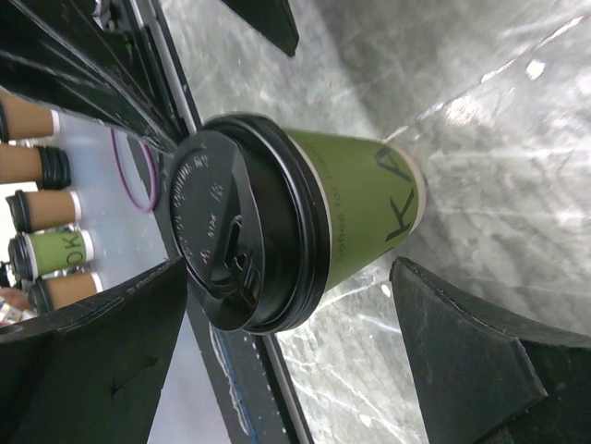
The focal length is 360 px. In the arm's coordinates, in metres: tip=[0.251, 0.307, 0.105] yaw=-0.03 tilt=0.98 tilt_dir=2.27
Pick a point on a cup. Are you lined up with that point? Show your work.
Cup: at (282, 213)
Spot straight below the gripper: (289, 265)
Gap right in the picture ~ 0.019 m
Gap up in the picture ~ 0.027 m
Picture right, in the arm's axes = (cos(yaw), sin(yaw)) = (cos(-0.03), sin(-0.03)) = (1.000, -0.030)
Picture up, in the arm's axes = (-sin(yaw), cos(yaw)) = (0.030, 1.000)
Move = gap right * picture right + gap up * picture up = 0.019 * (1.000, -0.030) + 0.027 * (0.030, 1.000) = (0.020, 0.026) m
Goal = tip + move = (0.251, 0.307) + (0.020, 0.026) = (0.271, 0.333) m
Length of the move = sqrt(0.020**2 + 0.026**2) = 0.033 m
Lined up (within 0.02 m)? 0.033 >= 0.02, so no
